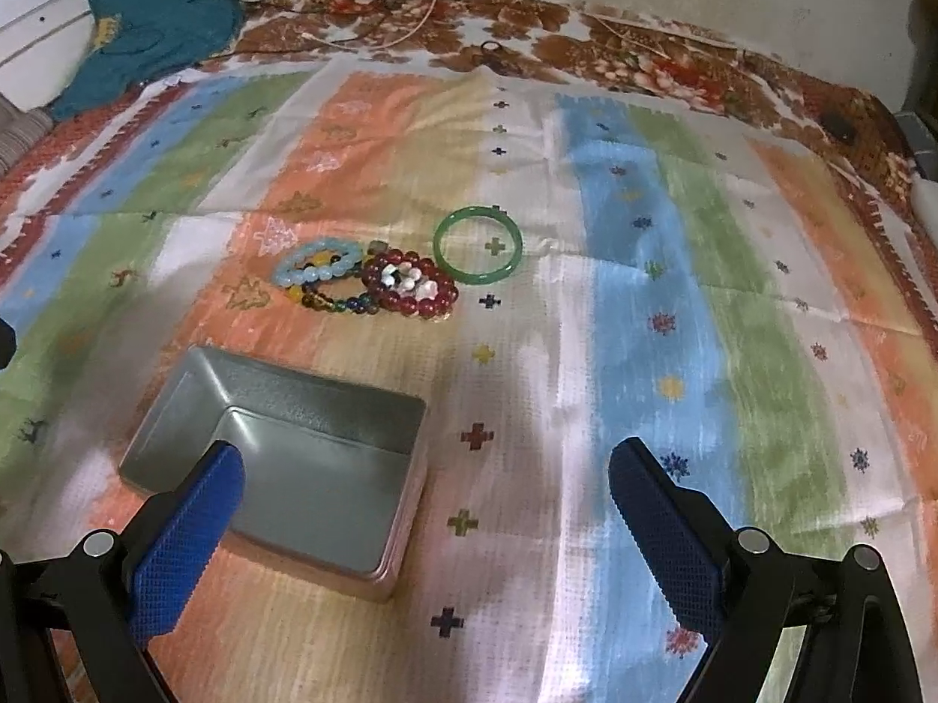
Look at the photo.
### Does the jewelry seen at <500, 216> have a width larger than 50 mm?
Yes

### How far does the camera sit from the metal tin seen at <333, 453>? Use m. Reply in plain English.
The metal tin seen at <333, 453> lies at roughly 0.263 m from the camera.

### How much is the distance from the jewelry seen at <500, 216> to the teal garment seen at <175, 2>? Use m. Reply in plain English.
As the crow flies, the jewelry seen at <500, 216> to the teal garment seen at <175, 2> is 0.947 m.

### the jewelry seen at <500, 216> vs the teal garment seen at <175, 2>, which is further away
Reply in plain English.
In this photo, of the jewelry seen at <500, 216> and the teal garment seen at <175, 2>, the more distant one is the teal garment.

